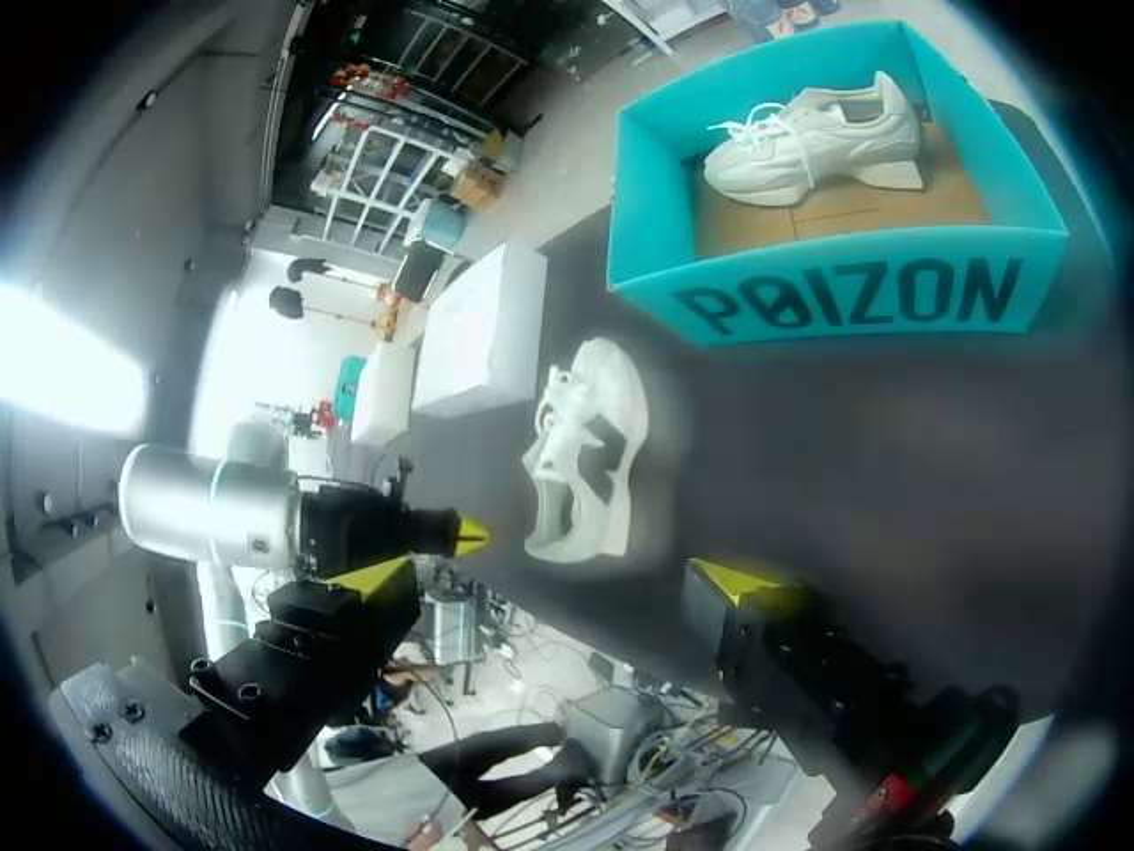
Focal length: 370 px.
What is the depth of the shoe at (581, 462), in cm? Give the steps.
Actual size ≈ 28.2 cm
Edge pixels: (565, 561), (603, 339)
Size in pixels = √((603 − 565)² + (561 − 339)²) = 225 px
Depth = focal length × actual size / size in pixels = 370 × 28.2 / 225 = 46.4 cm
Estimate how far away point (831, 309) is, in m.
0.237
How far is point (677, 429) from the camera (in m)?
0.420
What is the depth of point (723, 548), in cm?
35.0
